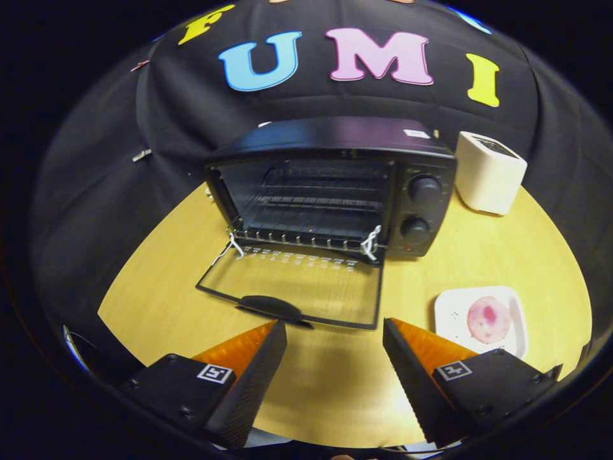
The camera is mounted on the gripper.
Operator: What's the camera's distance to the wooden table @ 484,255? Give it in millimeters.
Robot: 256 mm.
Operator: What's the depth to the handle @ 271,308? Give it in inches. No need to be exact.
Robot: 10 in.
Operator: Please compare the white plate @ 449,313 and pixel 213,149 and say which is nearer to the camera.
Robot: The white plate @ 449,313.
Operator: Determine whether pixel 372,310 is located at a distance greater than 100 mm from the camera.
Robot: Yes.
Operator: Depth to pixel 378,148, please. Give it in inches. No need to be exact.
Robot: 7 in.
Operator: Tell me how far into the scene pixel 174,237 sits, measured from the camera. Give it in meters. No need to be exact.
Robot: 0.47 m.
